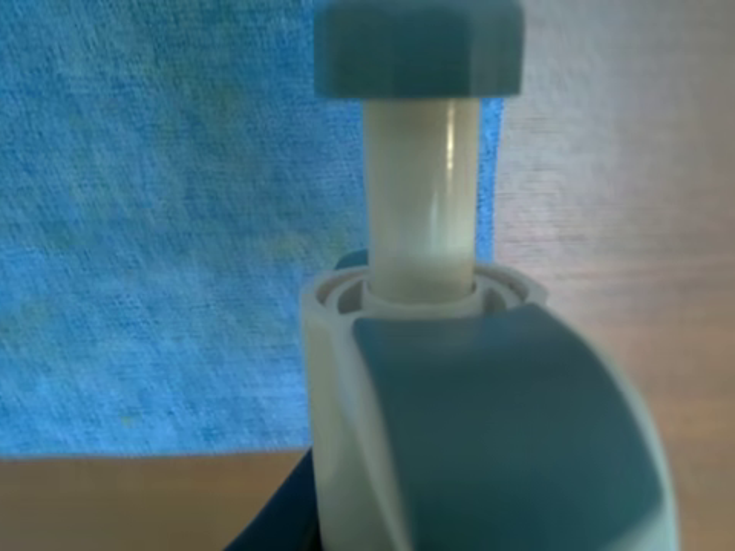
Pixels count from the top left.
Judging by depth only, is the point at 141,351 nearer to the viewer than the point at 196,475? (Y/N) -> Y
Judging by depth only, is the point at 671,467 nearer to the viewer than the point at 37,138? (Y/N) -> N
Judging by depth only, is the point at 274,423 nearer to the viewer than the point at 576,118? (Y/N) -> N
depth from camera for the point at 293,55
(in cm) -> approximately 18.4 centimetres
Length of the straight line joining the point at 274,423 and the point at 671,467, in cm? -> approximately 22.5 centimetres
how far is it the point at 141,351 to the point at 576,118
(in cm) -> approximately 21.3 centimetres
